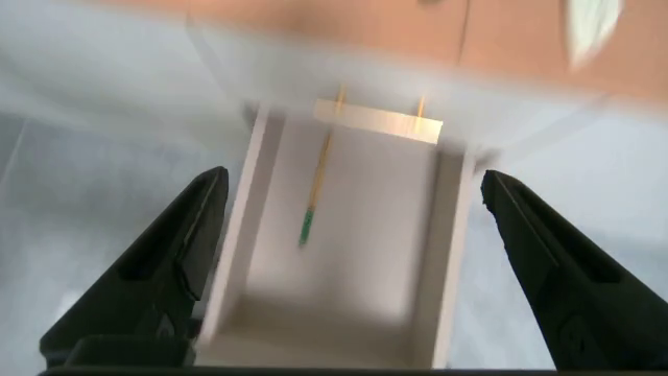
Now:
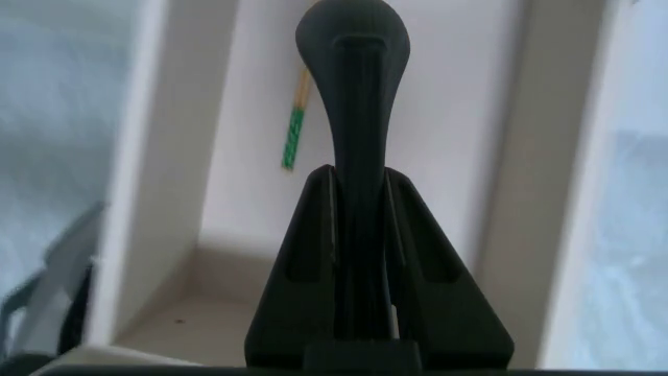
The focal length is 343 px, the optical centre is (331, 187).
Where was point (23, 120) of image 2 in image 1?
[91, 197]
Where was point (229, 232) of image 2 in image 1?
[265, 284]
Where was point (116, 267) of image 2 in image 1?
[215, 301]
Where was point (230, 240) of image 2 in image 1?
[266, 289]
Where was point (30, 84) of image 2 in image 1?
[101, 171]
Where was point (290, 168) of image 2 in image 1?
[303, 248]
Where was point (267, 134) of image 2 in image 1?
[293, 224]
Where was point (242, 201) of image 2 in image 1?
[275, 264]
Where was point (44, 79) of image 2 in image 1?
[112, 168]
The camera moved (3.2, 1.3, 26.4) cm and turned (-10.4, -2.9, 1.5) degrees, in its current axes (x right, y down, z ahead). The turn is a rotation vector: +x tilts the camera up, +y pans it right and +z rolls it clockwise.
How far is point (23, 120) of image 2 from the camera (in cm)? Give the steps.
In image 1: (91, 197)
Lens distortion: small
With the camera's turn undone = (91, 197) rotated by (10.4, 2.9, -1.5) degrees = (113, 141)
Parallax in x = 113 - 23 = 90 px
Pixels from centre = 113 - 331 = -218 px
Depth = (focal length · move right - pixels from centre · move ahead) / parallax = (343 · 3.2 - (-218) · 26.4) / 90 = (1097.6 - (-5755.2)) / 90 = 6852.8 / 90 = 76.1 cm
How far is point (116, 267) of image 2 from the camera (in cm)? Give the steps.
In image 1: (215, 301)
Lens distortion: small
With the camera's turn undone = (215, 301) rotated by (10.4, 2.9, -1.5) degrees = (241, 237)
Parallax in x = 241 - 116 = 125 px
Pixels from centre = 241 - 331 = -90 px
Depth = (focal length · move right - pixels from centre · move ahead) / parallax = (343 · 3.2 - (-90) · 26.4) / 125 = (1097.6 - (-2376)) / 125 = 3473.6 / 125 = 27.8 cm
